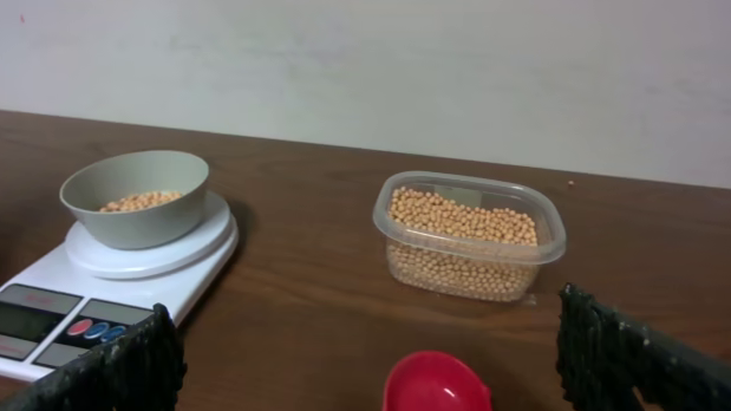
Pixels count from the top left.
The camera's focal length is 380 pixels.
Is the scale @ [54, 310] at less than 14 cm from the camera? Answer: no
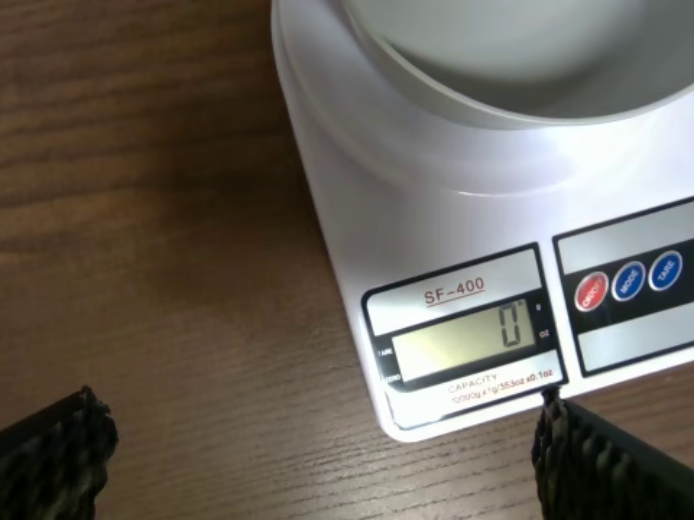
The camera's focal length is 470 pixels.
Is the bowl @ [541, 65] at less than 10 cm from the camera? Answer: no
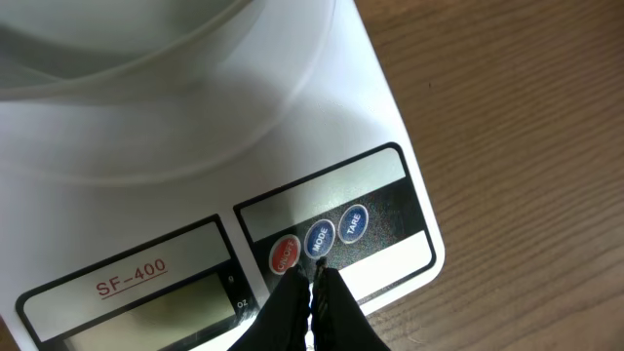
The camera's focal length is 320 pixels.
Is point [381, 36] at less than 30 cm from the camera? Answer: yes
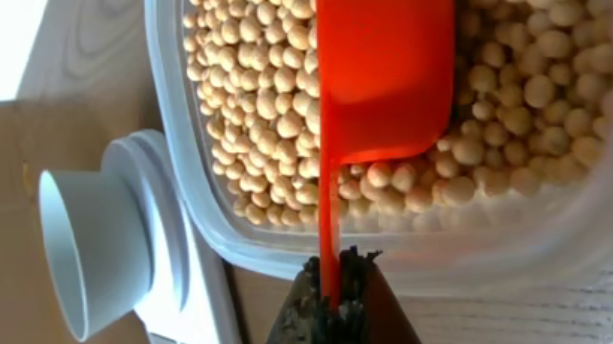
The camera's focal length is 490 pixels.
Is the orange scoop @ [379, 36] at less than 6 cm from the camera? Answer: no
